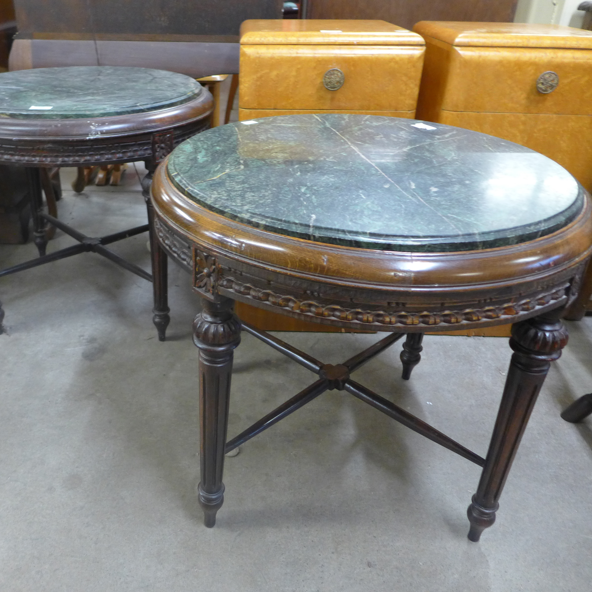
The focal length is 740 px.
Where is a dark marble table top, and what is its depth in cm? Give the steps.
Location: (376, 183)
Edge pixels: (171, 164), (581, 202)
Apparent size = √((581 − 171)² + (202 − 164)²) = 412 px
Physical size ≈ 63.0 cm
Distance from the camera = focal length × physical size ÷ apparent size = 740 × 63.0 ÷ 412 = 113.2 cm
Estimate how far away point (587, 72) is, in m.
1.632
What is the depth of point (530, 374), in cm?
116.3
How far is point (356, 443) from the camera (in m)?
1.640
